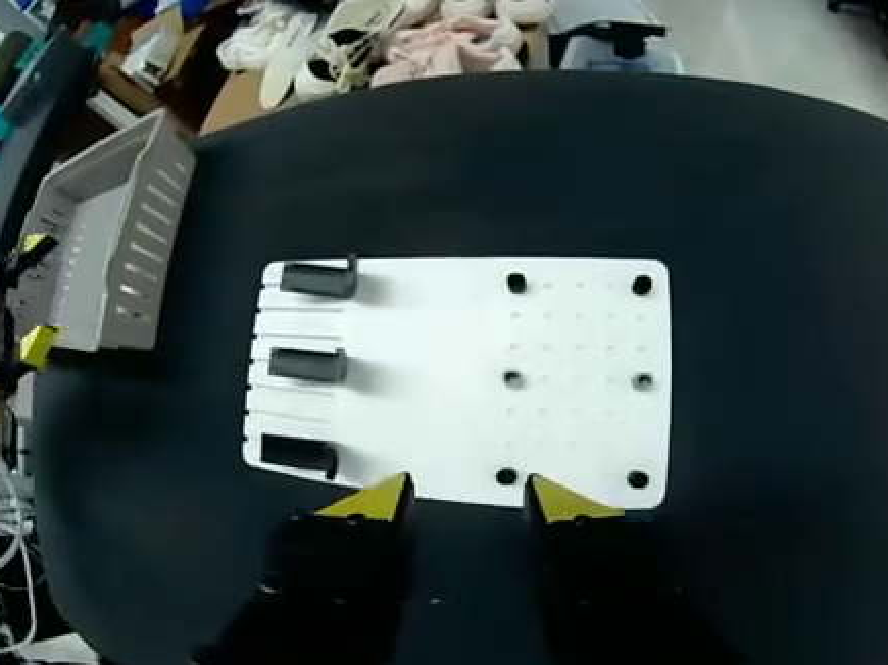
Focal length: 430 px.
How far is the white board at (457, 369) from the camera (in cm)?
28.2
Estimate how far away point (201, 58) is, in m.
1.228
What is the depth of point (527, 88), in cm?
32.2
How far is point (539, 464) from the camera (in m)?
0.249
